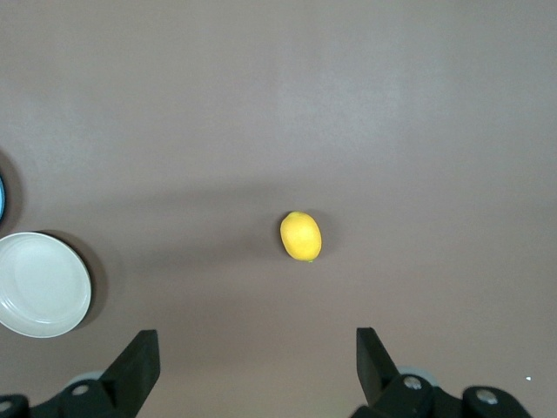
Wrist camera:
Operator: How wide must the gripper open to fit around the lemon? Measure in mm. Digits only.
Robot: 64
